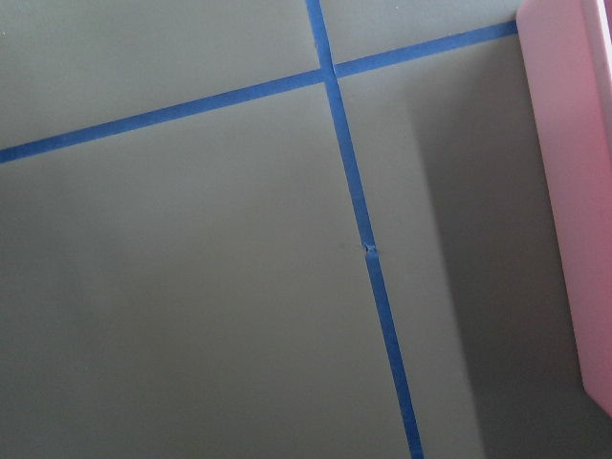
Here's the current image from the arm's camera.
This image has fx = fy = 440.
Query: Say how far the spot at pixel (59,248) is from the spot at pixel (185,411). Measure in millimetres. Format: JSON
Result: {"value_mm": 160}
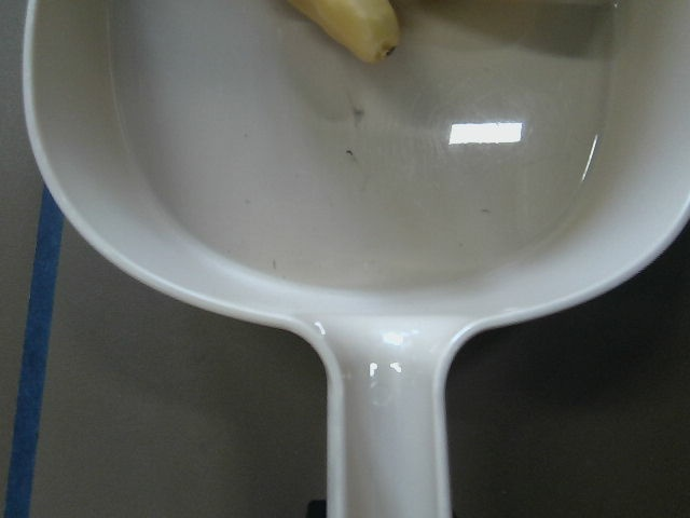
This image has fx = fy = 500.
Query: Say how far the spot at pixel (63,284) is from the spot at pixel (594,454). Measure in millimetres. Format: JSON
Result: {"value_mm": 223}
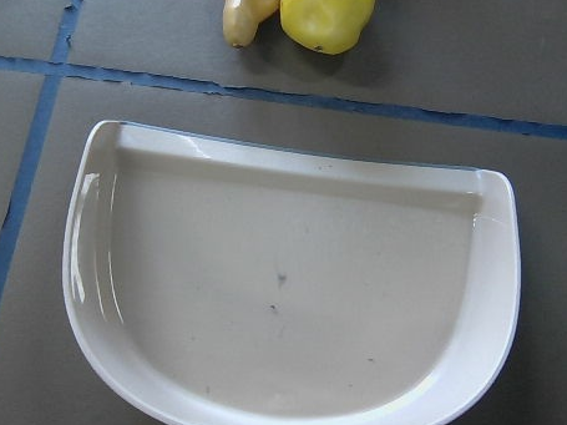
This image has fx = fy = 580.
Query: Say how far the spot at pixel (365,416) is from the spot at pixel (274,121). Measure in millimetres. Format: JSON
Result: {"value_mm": 179}
